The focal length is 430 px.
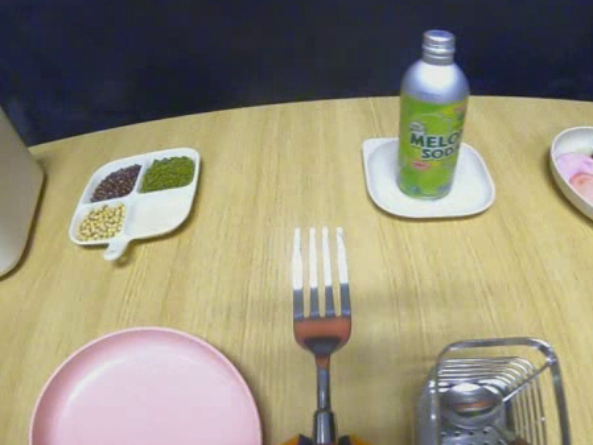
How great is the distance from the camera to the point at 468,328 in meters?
0.33

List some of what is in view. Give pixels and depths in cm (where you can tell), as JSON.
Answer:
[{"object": "fork", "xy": [322, 308]}, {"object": "pink plate", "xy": [144, 427], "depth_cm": 29.3}, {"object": "small white square dish", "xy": [384, 185], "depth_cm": 46.6}, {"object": "green soda bottle", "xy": [432, 119], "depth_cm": 35.8}]

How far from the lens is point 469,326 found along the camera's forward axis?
331 millimetres

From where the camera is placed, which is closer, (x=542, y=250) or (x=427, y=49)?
(x=427, y=49)

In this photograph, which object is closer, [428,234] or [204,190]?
[428,234]

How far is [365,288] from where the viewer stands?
374 mm

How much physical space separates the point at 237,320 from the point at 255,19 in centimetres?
50.5

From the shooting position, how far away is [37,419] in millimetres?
275

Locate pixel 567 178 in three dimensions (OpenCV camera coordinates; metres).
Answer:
(0.301, -0.064, 0.418)

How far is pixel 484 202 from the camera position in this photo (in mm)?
421

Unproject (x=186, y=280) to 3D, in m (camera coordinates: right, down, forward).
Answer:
(-0.108, 0.063, 0.410)

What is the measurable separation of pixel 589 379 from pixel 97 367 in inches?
16.61

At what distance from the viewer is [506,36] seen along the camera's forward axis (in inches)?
22.00

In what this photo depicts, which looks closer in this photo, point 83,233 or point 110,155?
point 83,233

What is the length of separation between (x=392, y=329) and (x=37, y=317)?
0.36 metres

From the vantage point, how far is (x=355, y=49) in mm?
618

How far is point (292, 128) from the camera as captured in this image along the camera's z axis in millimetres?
586

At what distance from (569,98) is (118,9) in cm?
77.9
